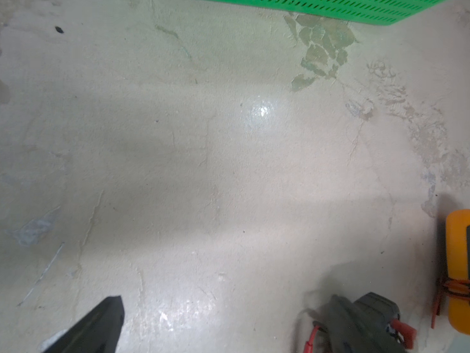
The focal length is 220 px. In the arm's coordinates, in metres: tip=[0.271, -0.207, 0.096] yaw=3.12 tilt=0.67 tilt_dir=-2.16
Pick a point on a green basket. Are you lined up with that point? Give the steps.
Green basket: at (379, 10)
Where the gripper would land if lowered straight down: (189, 264)
Gap right in the picture ≈ 0.194 m
Gap up in the picture ≈ 0.234 m
Picture right, in the arm's axes = (cos(yaw), sin(yaw)) = (cos(3.12), sin(3.12)) = (-1.000, 0.022)
Picture up, in the arm's axes = (-sin(yaw), cos(yaw)) = (-0.022, -1.000)
Move = gap right * picture right + gap up * picture up = 0.194 * (-1.000, 0.022) + 0.234 * (-0.022, -1.000) = (-0.199, -0.230) m
Goal = tip + move = (0.271, -0.207) + (-0.199, -0.230) = (0.072, -0.437) m
Distance to move = sqrt((-0.199)^2 + (-0.230)^2) = 0.304 m
Lined up (within 0.02 m)? 0.304 >= 0.02, so no
